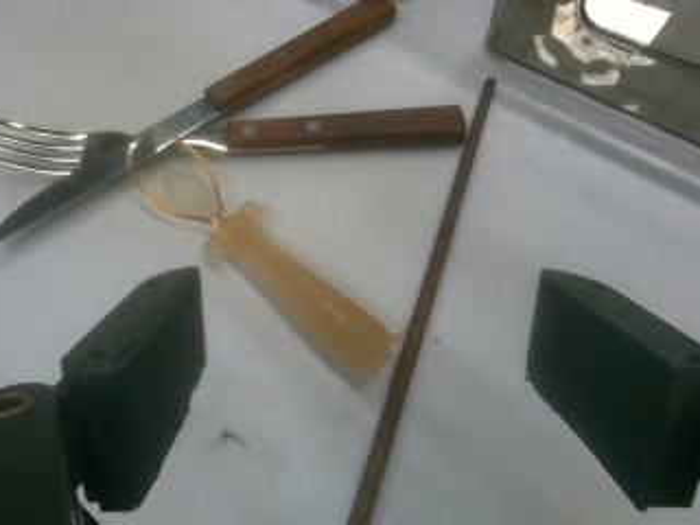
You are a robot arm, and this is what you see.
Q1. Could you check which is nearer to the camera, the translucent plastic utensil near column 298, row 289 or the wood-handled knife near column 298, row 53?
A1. The translucent plastic utensil is closest.

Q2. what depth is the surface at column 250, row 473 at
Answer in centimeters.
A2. 15.1 cm.

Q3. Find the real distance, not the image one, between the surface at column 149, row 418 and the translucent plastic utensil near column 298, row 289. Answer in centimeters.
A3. They're about 9.1 cm apart.

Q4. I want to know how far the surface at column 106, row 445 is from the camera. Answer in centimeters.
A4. About 6.4 cm from the camera.

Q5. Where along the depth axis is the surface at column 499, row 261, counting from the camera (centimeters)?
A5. About 17.9 cm from the camera.

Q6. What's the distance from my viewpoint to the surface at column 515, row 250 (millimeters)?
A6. Close to 181 mm.

